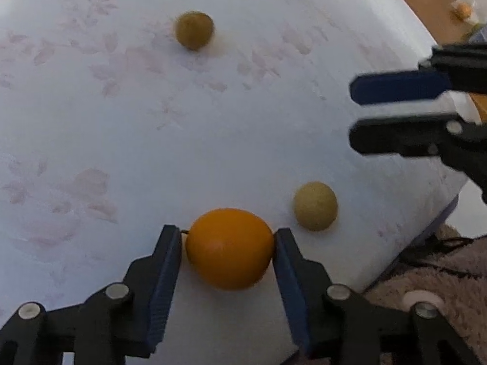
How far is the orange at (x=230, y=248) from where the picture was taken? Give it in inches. ~4.2 in.
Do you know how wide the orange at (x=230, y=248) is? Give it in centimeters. ~3.4 cm.
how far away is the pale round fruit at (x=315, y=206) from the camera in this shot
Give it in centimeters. ~13.7 cm.
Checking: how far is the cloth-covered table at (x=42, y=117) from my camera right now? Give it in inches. ~5.2 in.
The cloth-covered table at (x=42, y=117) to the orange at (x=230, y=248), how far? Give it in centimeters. ~11.2 cm.
